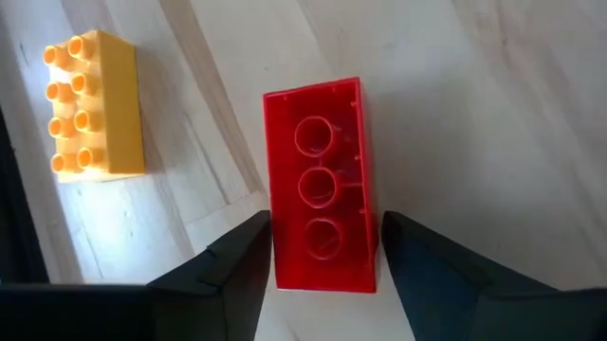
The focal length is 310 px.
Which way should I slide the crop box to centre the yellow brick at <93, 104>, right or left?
Left.

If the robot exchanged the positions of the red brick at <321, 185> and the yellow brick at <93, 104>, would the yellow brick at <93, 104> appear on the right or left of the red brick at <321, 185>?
Right.

